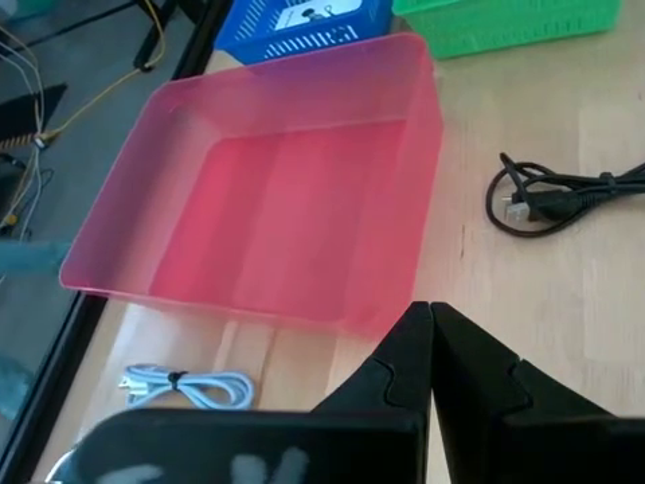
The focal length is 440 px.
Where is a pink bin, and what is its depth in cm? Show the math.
Position in the image: (257, 217)
Opposite edges: (235, 314), (272, 62)
Span in the image = √((272 − 235)² + (314 − 62)²) = 255 px
Real span ≈ 18.9 cm
Distance from the camera = focal length × real span / span in the image = 440 × 18.9 / 255 = 32.6 cm
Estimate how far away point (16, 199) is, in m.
2.493
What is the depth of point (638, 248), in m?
0.225
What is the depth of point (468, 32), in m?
0.308
